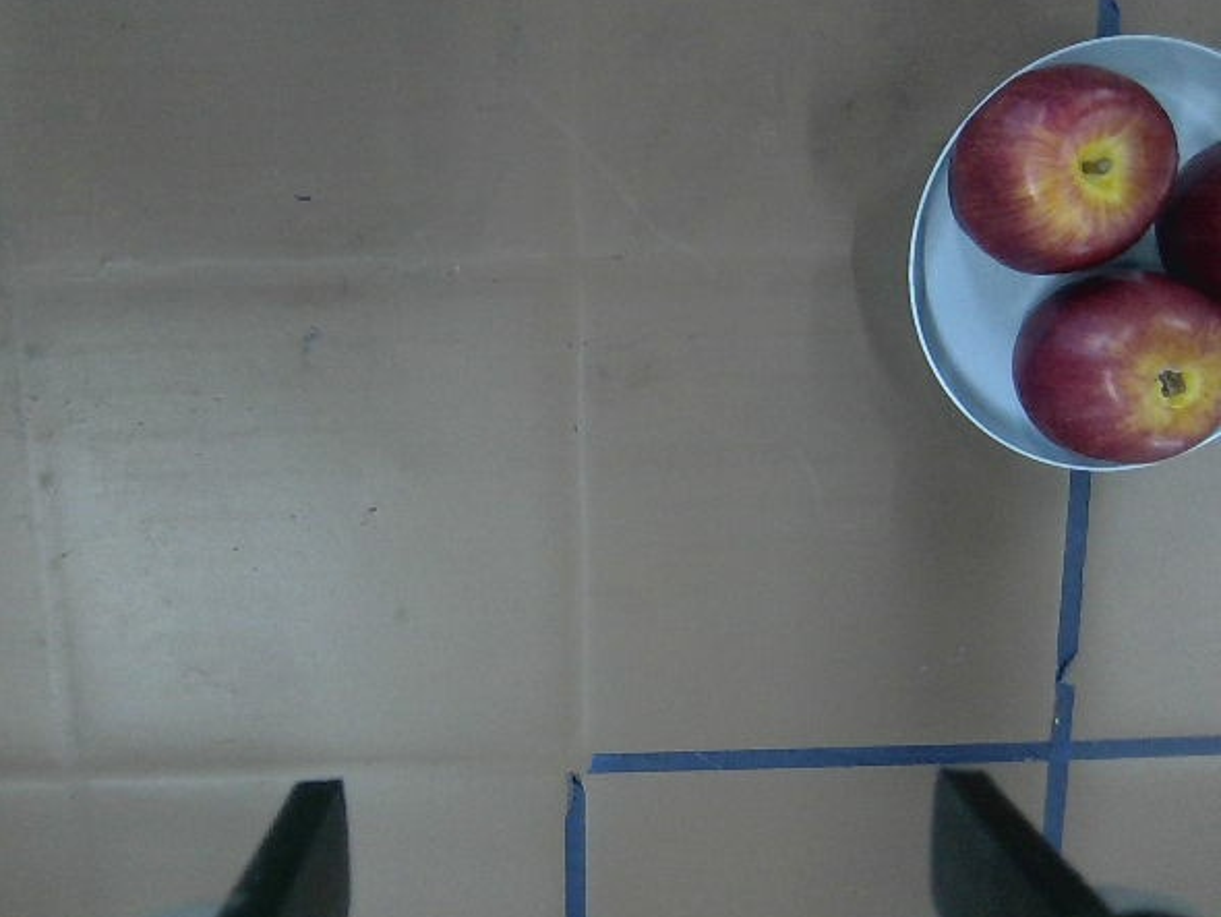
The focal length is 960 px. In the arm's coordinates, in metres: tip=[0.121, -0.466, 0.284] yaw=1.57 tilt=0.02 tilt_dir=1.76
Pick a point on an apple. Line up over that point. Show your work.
Apple: at (1066, 160)
Spot straight below the gripper: (584, 517)
Offset right in the image ≈ 0.179 m
Offset up in the image ≈ 0.141 m
Image right, in the arm's axes = (cos(yaw), sin(yaw)) = (cos(1.57), sin(1.57)) = (0.001, 1.000)
Image up, in the arm's axes = (-sin(yaw), cos(yaw)) = (-1.000, 0.001)
Move = offset right * image right + offset up * image up = 0.179 * (0.001, 1.000) + 0.141 * (-1.000, 0.001) = (-0.141, 0.179) m
Goal = tip + move = (0.121, -0.466) + (-0.141, 0.179) = (-0.020, -0.287) m
Distance to move = sqrt((-0.141)^2 + 0.179^2) = 0.228 m
Lined up already (within 0.02 m)? 0.228 >= 0.02, so no
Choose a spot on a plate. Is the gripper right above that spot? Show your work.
Plate: at (969, 301)
Spot straight below the gripper: (584, 517)
Offset right in the image ≈ 0.171 m
Offset up in the image ≈ 0.094 m
Image right, in the arm's axes = (cos(yaw), sin(yaw)) = (cos(1.57), sin(1.57)) = (0.001, 1.000)
Image up, in the arm's axes = (-sin(yaw), cos(yaw)) = (-1.000, 0.001)
Move = offset right * image right + offset up * image up = 0.171 * (0.001, 1.000) + 0.094 * (-1.000, 0.001) = (-0.094, 0.171) m
Goal = tip + move = (0.121, -0.466) + (-0.094, 0.171) = (0.027, -0.295) m
Distance to move = sqrt((-0.094)^2 + 0.171^2) = 0.195 m
Lined up (within 0.02 m)? 0.195 >= 0.02, so no
